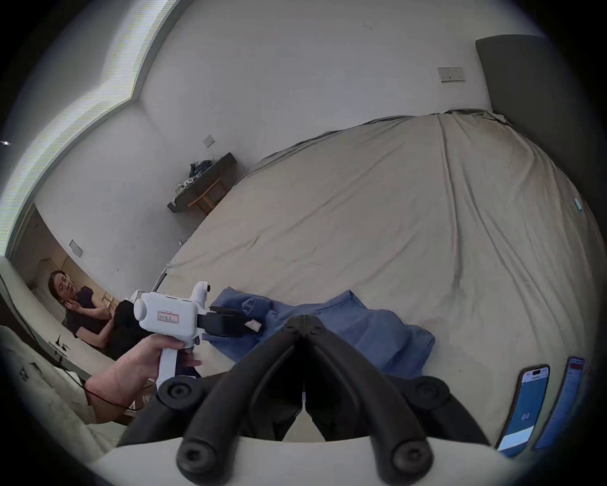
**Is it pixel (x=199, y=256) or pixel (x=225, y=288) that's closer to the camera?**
pixel (x=225, y=288)

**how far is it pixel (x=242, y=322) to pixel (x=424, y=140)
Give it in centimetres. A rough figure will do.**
87 cm

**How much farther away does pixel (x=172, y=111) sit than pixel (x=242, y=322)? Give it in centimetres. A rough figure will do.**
100 cm

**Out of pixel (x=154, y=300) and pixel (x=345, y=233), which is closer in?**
pixel (x=154, y=300)

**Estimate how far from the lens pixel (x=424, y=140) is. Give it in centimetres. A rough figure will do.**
55 cm

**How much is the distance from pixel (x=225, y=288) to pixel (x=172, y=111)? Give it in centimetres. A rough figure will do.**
222 cm

